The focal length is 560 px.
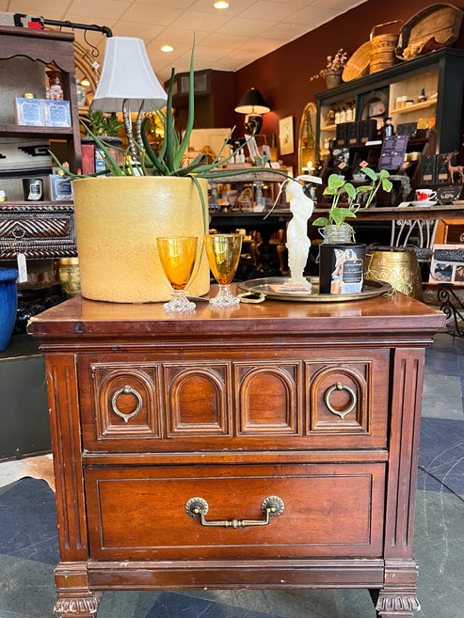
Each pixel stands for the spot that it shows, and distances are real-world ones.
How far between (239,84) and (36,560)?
9084 millimetres

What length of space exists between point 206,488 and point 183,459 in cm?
8

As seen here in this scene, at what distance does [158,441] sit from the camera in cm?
101

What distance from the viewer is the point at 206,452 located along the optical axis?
102cm

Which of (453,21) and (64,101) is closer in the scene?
(64,101)

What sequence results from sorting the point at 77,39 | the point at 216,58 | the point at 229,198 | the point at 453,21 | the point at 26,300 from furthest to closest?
the point at 216,58
the point at 77,39
the point at 229,198
the point at 453,21
the point at 26,300

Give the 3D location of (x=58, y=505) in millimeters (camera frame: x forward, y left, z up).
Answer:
(1026, 322, -366)

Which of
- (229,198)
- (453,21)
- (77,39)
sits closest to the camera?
(453,21)

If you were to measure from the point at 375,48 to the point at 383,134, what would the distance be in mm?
911

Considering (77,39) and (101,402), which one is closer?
(101,402)

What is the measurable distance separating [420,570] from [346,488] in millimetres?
507

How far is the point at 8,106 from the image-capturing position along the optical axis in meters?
2.64

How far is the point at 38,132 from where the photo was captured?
8.05 feet

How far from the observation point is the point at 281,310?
3.35 ft

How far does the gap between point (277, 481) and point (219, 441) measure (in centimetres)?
13

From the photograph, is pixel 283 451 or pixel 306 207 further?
pixel 306 207

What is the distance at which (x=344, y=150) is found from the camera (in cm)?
611

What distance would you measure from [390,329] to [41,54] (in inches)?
85.2

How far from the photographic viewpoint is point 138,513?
40.8 inches

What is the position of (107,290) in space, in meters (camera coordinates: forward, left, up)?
(1.16, 0.26, 0.04)

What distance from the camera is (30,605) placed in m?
1.24

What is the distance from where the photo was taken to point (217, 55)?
8.44 meters

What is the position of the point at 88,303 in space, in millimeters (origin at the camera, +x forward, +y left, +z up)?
(1159, 298, 11)
